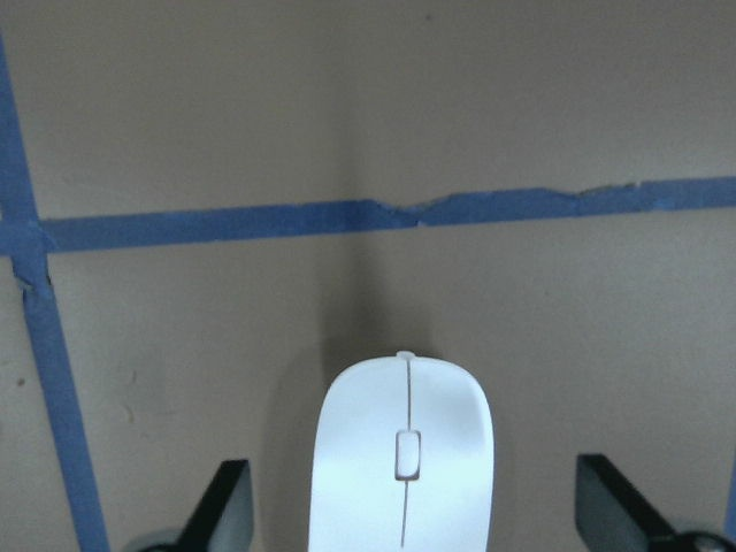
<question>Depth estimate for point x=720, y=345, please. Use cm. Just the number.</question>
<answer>18.7</answer>
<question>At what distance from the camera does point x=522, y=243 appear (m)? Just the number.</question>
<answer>0.170</answer>
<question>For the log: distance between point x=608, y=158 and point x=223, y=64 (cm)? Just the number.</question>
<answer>11.8</answer>
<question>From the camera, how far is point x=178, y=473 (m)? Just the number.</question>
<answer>0.180</answer>
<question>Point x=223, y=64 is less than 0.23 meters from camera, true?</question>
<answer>yes</answer>
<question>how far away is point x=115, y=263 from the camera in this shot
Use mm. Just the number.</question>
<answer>160</answer>
